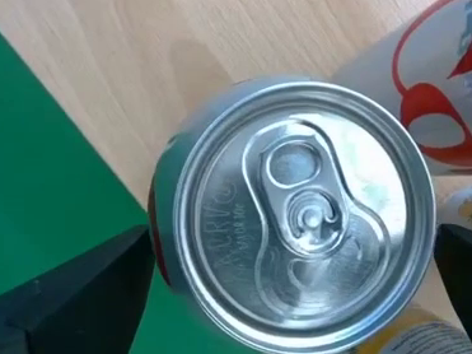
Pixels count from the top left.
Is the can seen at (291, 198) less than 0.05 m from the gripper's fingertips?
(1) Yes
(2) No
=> 1
